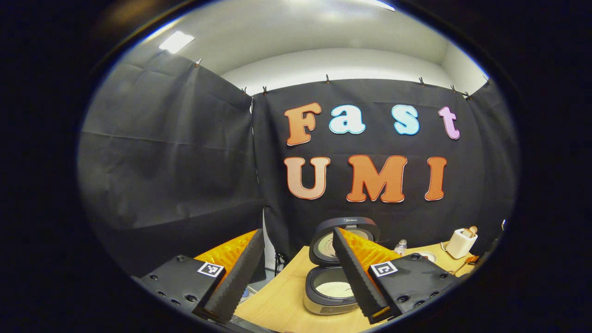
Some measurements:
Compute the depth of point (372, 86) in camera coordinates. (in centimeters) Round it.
80 centimeters
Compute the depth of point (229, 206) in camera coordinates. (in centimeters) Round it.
77 centimeters
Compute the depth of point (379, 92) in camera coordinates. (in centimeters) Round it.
78 centimeters
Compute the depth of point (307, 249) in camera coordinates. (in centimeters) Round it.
87 centimeters
